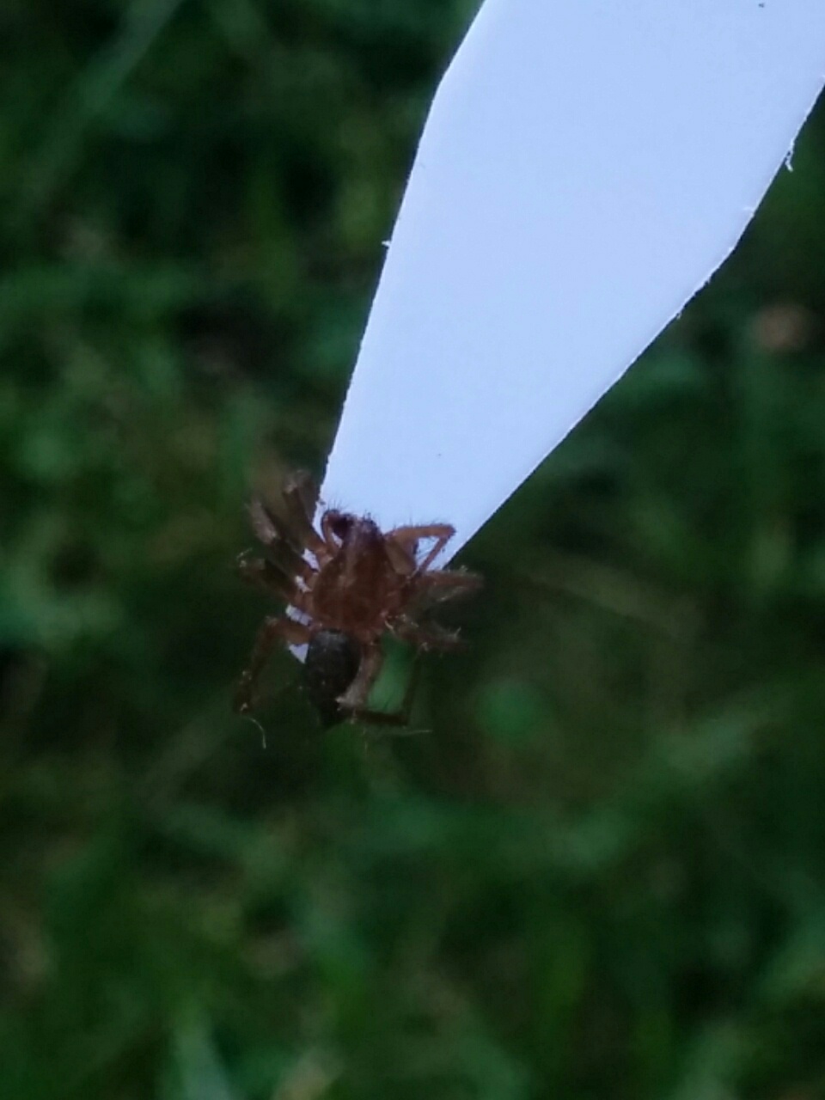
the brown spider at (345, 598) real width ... 11 millimeters
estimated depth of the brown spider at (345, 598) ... 115 millimeters
